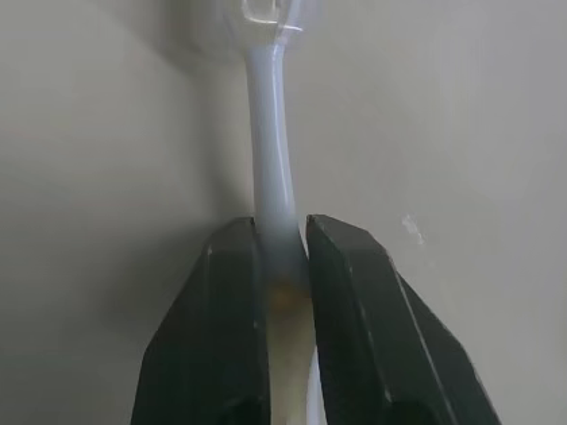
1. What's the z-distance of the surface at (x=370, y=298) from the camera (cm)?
From the lens, the surface at (x=370, y=298) is about 7.0 centimeters away.
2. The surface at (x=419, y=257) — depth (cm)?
In camera coordinates, the surface at (x=419, y=257) has a depth of 11.7 centimeters.
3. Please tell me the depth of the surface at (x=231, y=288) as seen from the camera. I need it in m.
The surface at (x=231, y=288) has a depth from the camera of 0.069 meters.
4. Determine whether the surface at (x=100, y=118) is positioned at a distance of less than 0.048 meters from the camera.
no
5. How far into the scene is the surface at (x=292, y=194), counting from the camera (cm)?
The camera is separated from the surface at (x=292, y=194) by 9.7 centimeters.
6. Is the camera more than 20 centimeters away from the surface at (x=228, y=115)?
no
